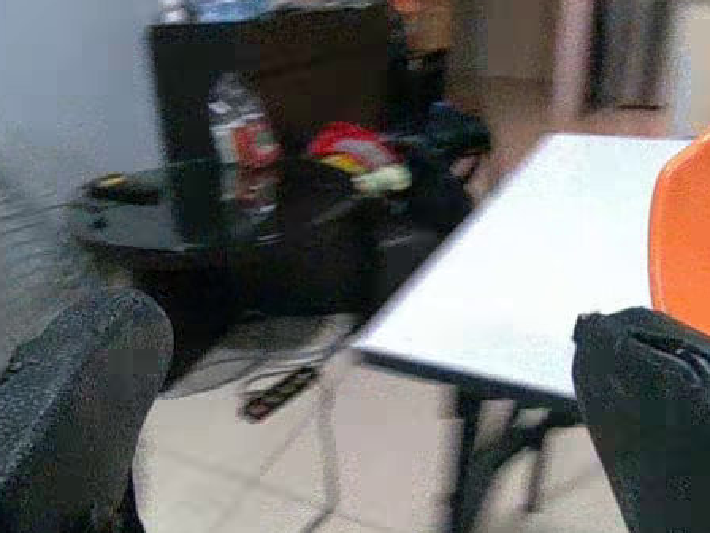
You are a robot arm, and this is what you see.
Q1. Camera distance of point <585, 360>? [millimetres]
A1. 97 millimetres

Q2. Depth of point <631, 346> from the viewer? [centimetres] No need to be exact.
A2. 8 centimetres

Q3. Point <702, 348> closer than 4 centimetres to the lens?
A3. nope

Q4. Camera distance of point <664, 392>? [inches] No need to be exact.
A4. 3 inches

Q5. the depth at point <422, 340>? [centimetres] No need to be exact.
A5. 42 centimetres

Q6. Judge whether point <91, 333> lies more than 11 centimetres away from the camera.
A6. nope

